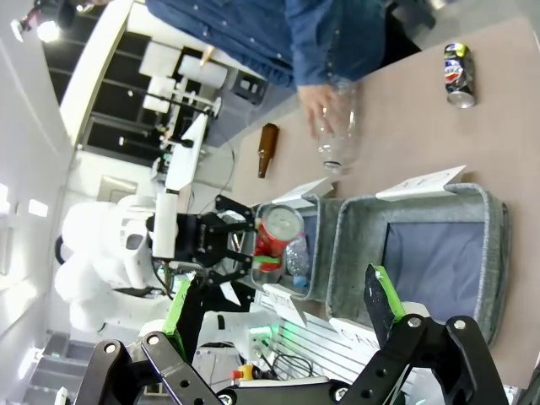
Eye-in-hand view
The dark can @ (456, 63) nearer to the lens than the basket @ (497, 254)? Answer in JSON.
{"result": false}

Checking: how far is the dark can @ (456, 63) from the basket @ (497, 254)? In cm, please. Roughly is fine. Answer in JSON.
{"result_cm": 33}

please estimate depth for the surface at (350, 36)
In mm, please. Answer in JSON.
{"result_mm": 692}

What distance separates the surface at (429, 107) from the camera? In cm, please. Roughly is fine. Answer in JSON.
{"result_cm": 51}

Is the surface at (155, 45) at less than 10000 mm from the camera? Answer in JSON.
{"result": true}

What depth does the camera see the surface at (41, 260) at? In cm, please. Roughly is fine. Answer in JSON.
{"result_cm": 401}

